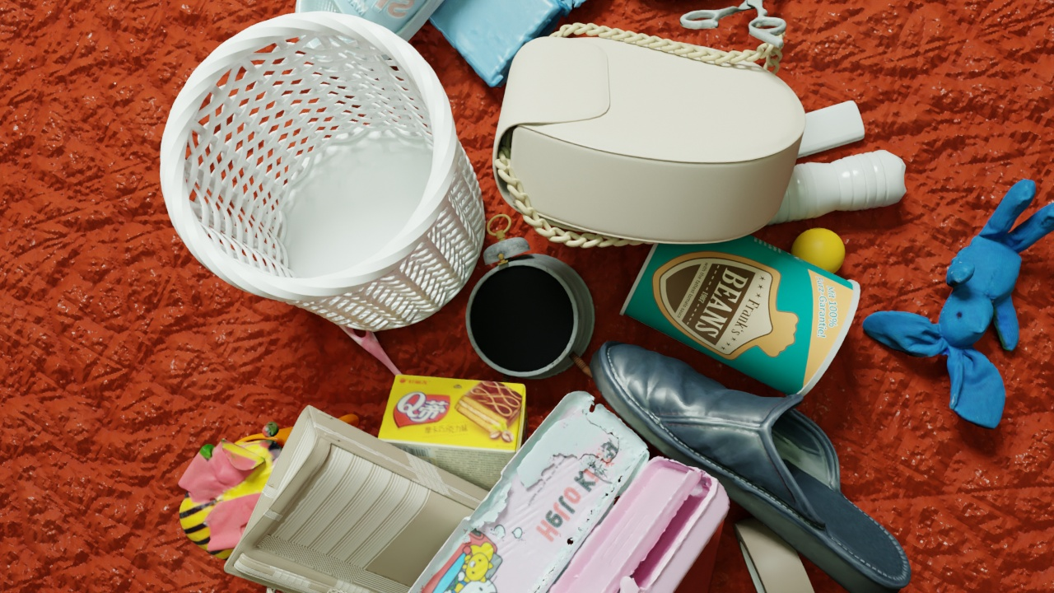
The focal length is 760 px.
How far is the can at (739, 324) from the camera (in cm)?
57.3
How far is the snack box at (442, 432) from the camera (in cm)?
58.9
